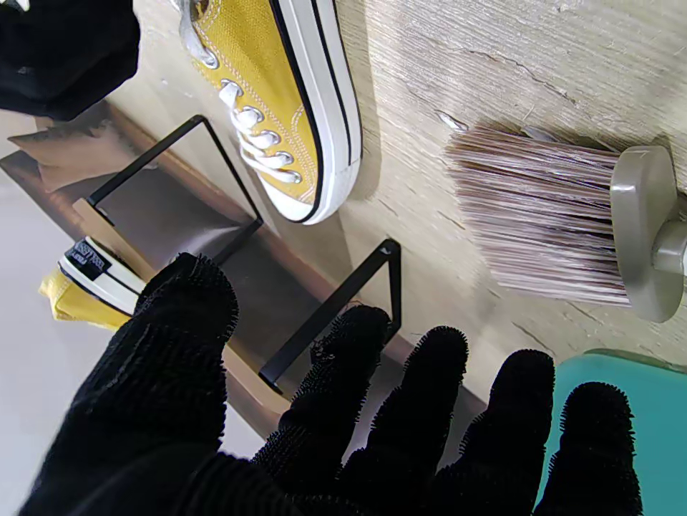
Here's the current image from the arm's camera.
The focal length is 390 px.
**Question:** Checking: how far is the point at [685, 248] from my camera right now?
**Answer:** Roughly 4.7 in

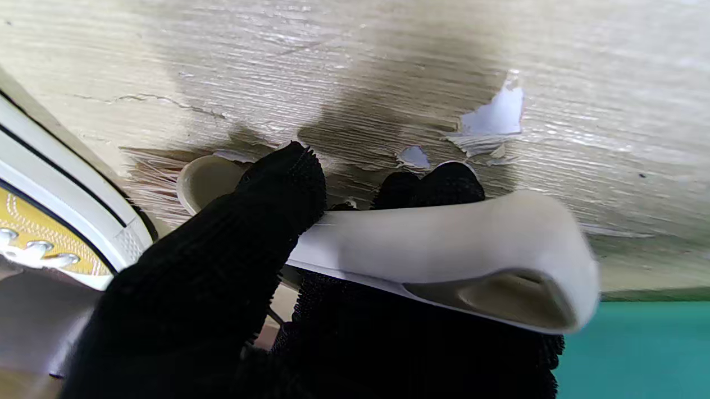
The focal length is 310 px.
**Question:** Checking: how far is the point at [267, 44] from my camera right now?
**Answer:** Roughly 2.9 in

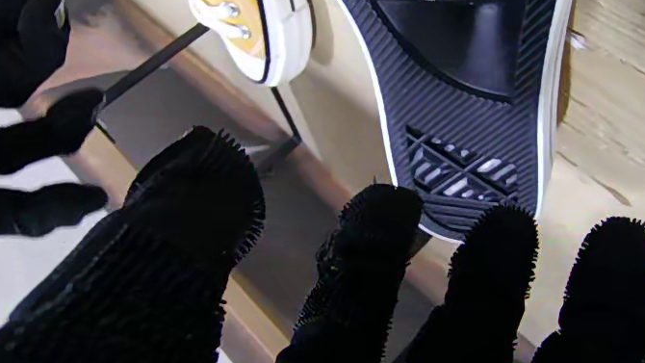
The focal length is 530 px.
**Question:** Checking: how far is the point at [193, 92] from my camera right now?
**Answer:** Roughly 27.4 in

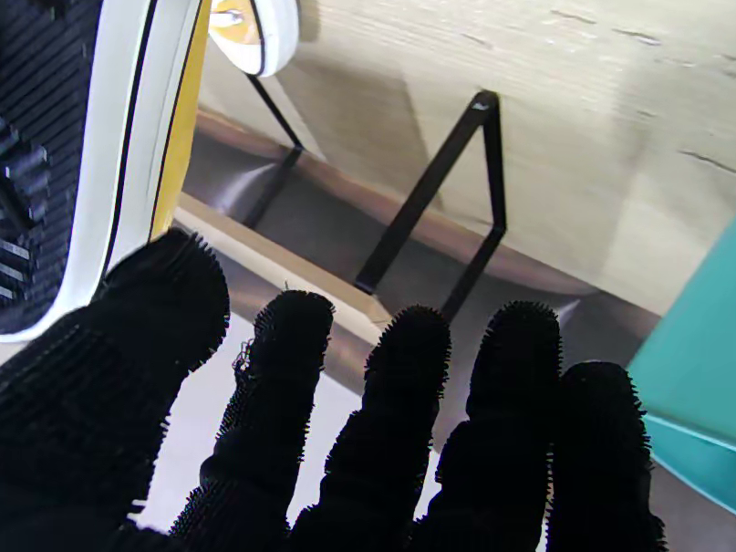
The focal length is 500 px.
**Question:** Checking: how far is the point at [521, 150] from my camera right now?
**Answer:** Roughly 14.8 in

